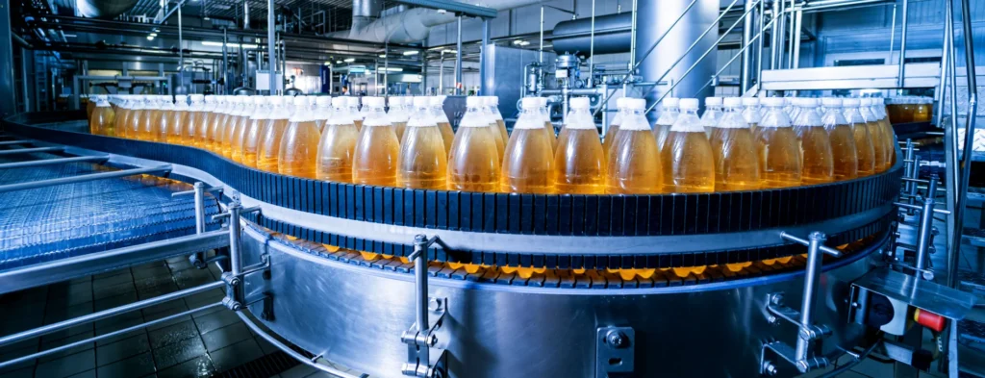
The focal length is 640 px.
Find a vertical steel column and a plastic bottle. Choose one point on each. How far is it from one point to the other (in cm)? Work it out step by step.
Vertical steel column: pixel (810, 291), depth ≈ 123.3 cm
Plastic bottle: pixel (580, 154), depth ≈ 143.1 cm
Gap across the image ≈ 49.9 cm
Depth gap = 143.1 - 123.3 = 19.8 cm
Distance = √(gap across the image² + depth gap²) = √(49.9² + 19.8²) = 53.7 cm
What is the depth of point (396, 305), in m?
1.367
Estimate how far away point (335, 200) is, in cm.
143.4
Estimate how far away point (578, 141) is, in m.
1.426
